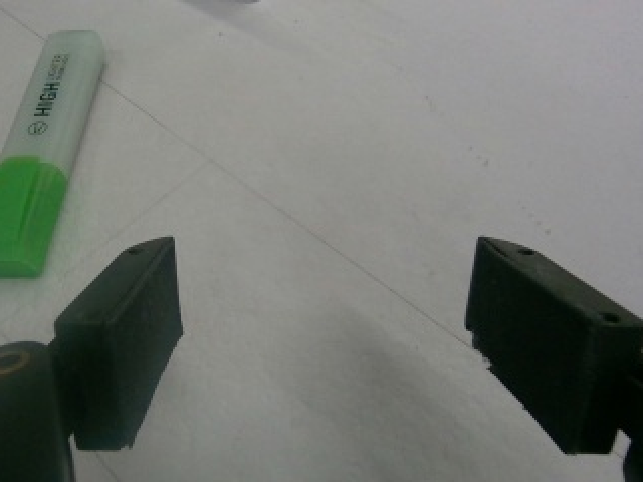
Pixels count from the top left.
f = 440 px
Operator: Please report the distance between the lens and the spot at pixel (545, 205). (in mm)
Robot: 171 mm
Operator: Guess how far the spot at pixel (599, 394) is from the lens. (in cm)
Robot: 7.1 cm
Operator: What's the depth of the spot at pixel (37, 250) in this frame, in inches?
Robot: 5.3 in
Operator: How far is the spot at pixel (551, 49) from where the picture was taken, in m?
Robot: 0.224 m
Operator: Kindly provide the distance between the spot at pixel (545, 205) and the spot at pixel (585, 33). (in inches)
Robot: 4.8 in
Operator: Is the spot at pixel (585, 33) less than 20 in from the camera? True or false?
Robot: true
